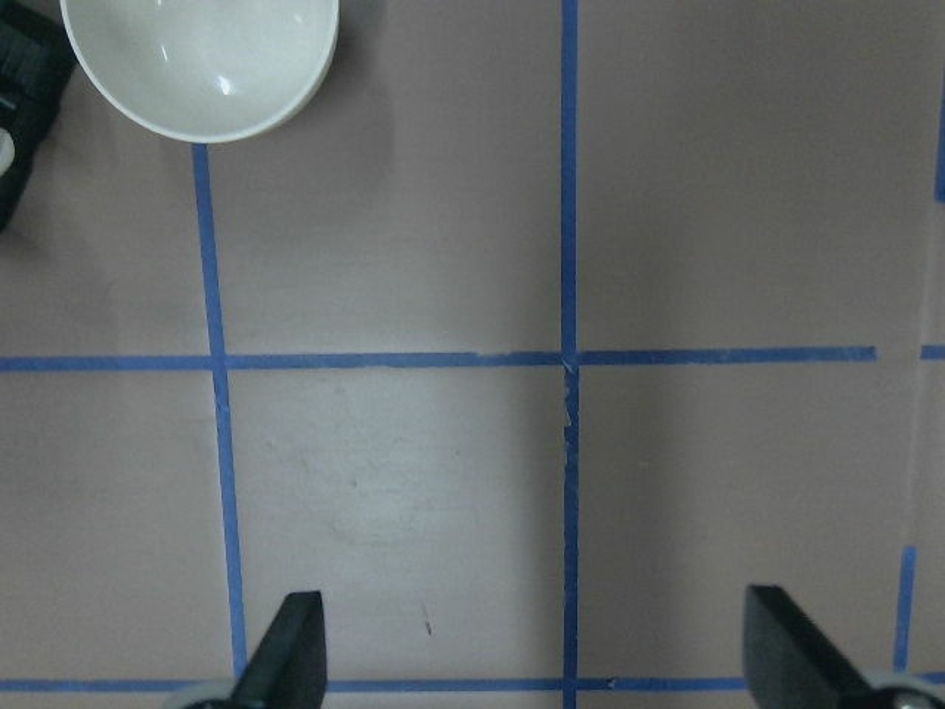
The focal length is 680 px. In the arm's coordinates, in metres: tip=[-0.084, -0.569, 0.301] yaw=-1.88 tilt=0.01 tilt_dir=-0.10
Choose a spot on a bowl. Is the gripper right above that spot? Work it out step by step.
Bowl: at (198, 70)
Where the gripper would land: (498, 392)
Error right in the image ≈ -0.186 m
Error up in the image ≈ 0.214 m
Image right, in the arm's axes = (cos(yaw), sin(yaw)) = (cos(-1.88), sin(-1.88)) = (-0.304, -0.953)
Image up, in the arm's axes = (-sin(yaw), cos(yaw)) = (0.953, -0.304)
Move = error right × image right + error up × image up = -0.186 × (-0.304, -0.953) + 0.214 × (0.953, -0.304) = (0.260, 0.112) m
Target = tip + move = (-0.084, -0.569) + (0.260, 0.112) = (0.176, -0.457) m
Length of the move = √(0.260² + 0.112²) = 0.283 m
Lined up (within 0.02 m)? 0.283 ≥ 0.02, so no
